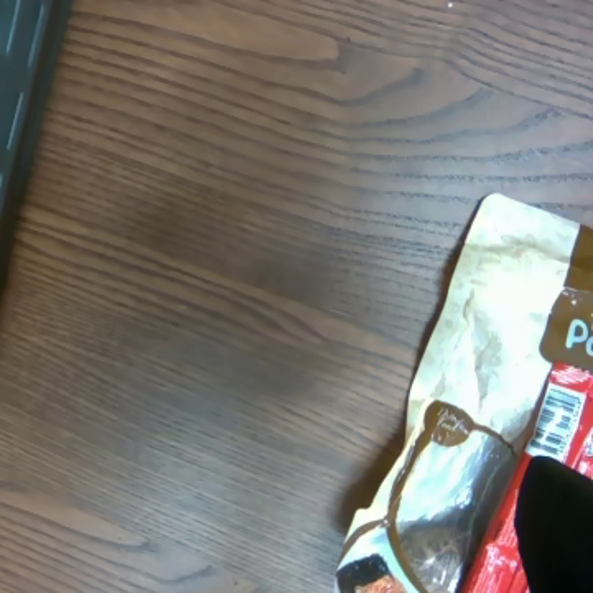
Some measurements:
> Depth of the pouch at pixel (554,410) from the viewer in inches?
Estimated at 8.9 inches.
> How big is the sideways gap from the hand to the pouch at pixel (554,410), and which way in inches?
Roughly 5.6 inches right.
